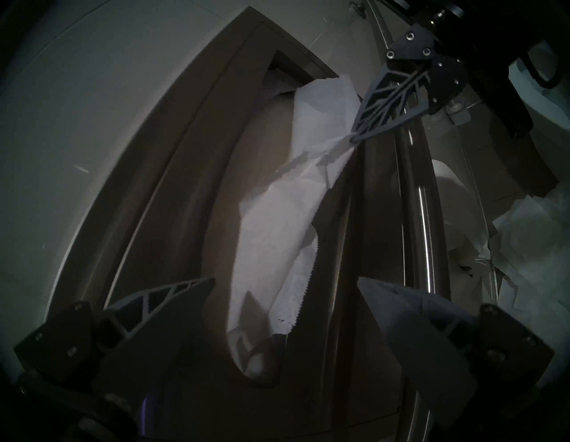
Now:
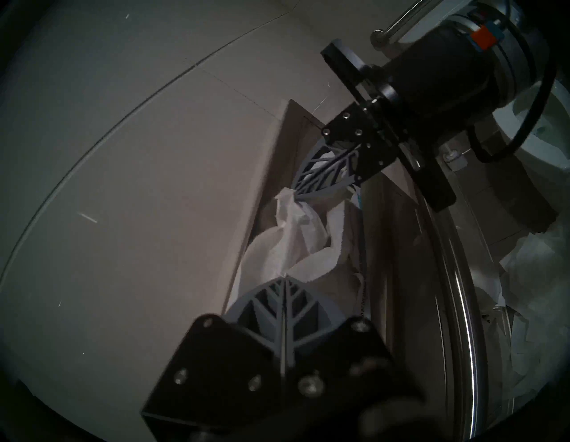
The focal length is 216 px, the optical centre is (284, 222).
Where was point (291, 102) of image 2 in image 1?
[249, 8]
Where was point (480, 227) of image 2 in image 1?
[477, 185]
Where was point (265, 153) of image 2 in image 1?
[199, 49]
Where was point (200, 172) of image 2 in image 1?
[115, 62]
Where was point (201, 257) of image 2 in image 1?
[93, 138]
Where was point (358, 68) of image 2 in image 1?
moved
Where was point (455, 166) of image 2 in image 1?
[458, 120]
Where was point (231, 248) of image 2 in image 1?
[130, 131]
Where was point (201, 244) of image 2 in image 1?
[97, 126]
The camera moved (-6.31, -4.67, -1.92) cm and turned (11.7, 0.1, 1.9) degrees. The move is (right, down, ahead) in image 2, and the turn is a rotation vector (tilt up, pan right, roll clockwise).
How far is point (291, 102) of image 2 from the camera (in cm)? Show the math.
In image 1: (249, 8)
Lens distortion: too large to triangulate
Depth by eye ≈ 29.7 cm
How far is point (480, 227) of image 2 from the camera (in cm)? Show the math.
In image 1: (477, 185)
Lens distortion: too large to triangulate
Depth by eye ≈ 92.8 cm
